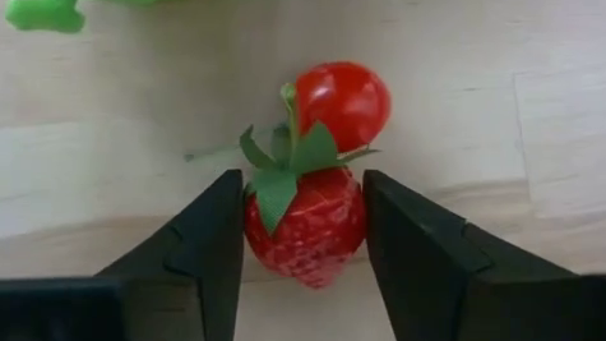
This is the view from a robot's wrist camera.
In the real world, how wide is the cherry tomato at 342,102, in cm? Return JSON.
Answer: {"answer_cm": 2.5}
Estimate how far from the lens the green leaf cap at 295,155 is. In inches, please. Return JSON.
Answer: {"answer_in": 3.8}
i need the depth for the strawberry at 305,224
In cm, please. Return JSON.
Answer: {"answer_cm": 9.3}
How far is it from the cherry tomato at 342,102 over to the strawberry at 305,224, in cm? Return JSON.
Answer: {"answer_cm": 3.1}
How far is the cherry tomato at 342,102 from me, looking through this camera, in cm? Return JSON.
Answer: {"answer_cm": 10.2}
